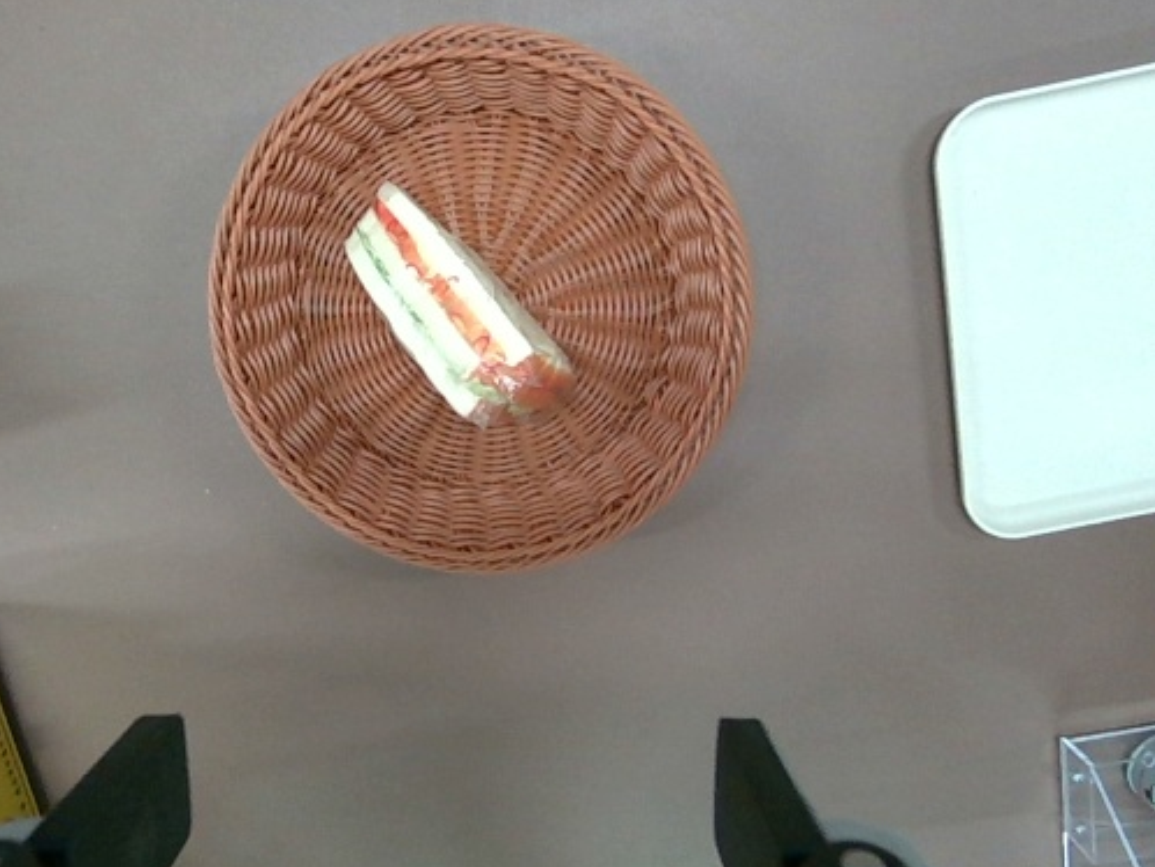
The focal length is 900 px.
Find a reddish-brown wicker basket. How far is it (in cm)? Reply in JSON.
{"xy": [522, 135], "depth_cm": 50.1}
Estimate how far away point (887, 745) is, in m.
0.608
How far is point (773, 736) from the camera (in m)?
0.606
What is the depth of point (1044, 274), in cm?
52.8
